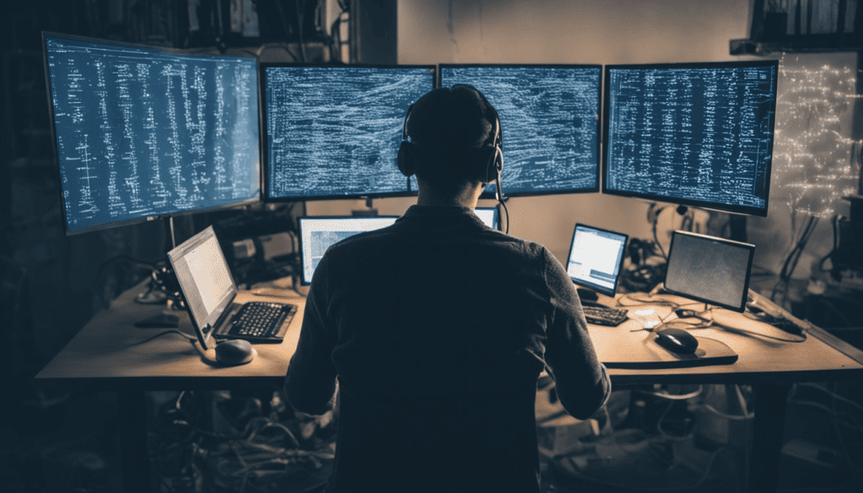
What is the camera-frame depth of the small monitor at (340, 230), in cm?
218.0
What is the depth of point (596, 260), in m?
2.191
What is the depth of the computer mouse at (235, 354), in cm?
168.0
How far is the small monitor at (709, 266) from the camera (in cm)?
204.9
